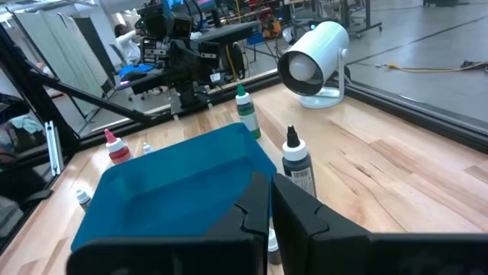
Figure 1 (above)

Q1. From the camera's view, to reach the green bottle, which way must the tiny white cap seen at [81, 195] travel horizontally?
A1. Right.

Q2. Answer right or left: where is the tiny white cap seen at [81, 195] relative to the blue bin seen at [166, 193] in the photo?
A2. Left.

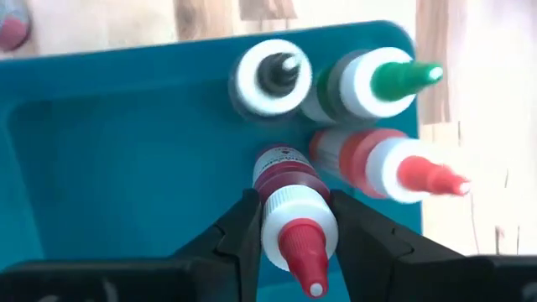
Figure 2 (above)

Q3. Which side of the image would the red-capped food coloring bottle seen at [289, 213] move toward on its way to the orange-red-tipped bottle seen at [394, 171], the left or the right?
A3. Right.

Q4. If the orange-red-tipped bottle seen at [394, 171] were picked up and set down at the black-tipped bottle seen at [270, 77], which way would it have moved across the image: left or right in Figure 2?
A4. Left.

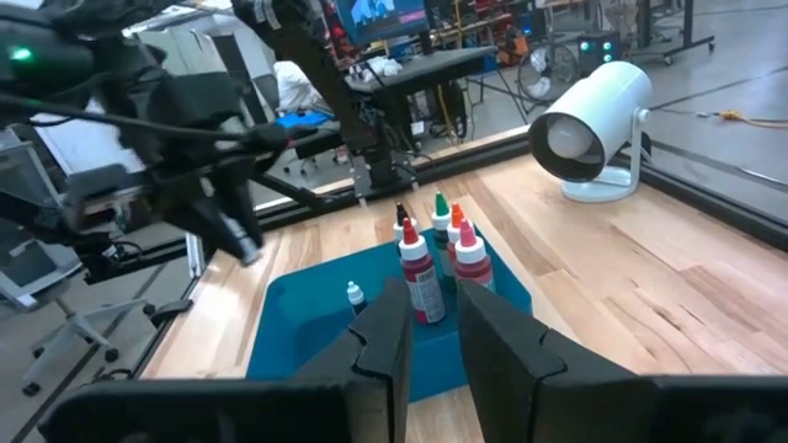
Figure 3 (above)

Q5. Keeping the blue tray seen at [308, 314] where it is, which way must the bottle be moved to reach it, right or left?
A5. Left.

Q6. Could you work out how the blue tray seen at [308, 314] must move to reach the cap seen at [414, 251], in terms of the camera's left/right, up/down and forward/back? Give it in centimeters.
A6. 12.7 centimeters to the right, then 8.6 centimeters up, then 10.2 centimeters back.

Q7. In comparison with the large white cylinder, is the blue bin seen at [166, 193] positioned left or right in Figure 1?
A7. Left.

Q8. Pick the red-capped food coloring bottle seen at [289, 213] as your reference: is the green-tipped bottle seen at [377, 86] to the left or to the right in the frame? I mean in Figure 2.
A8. Right.

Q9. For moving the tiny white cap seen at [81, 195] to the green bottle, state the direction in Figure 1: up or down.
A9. Up.

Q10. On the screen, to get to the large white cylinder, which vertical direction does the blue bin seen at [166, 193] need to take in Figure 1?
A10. Up.

